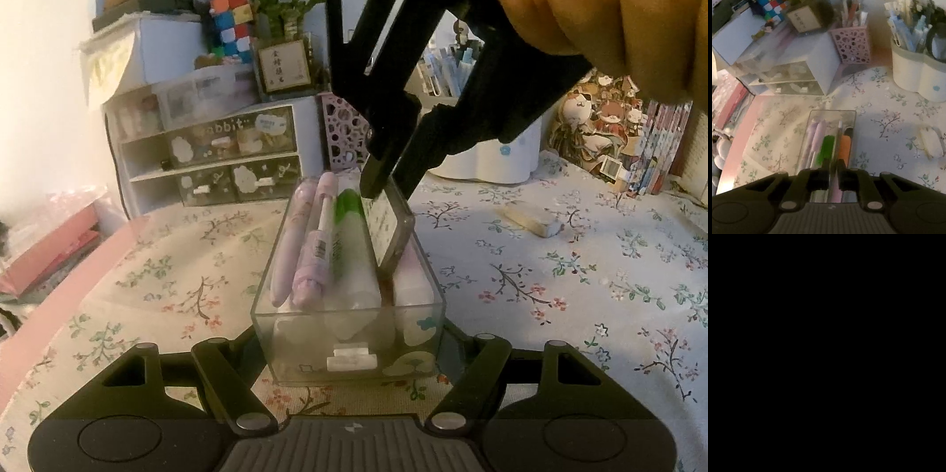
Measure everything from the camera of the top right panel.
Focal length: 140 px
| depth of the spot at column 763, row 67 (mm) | 245 |
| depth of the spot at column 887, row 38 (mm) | 277 |
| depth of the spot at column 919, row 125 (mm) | 199 |
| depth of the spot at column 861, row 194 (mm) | 62 |
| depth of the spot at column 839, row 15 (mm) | 241 |
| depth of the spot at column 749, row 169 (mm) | 263 |
